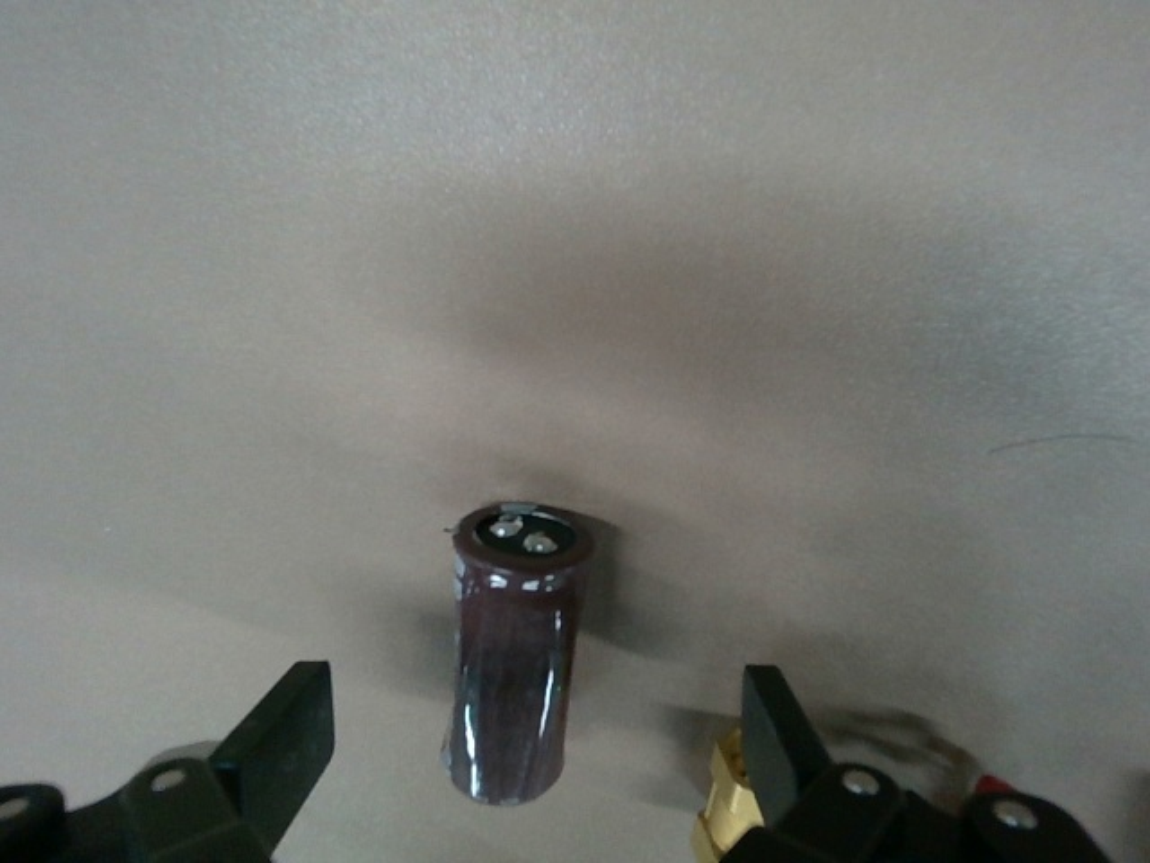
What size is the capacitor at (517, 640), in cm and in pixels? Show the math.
True size ≈ 6.8 cm
Edges: (512, 805), (522, 503)
Apparent size = √((522 − 512)² + (805 − 503)²) = 302 px
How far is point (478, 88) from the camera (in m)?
0.135
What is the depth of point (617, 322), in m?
0.146
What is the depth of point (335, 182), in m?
0.143
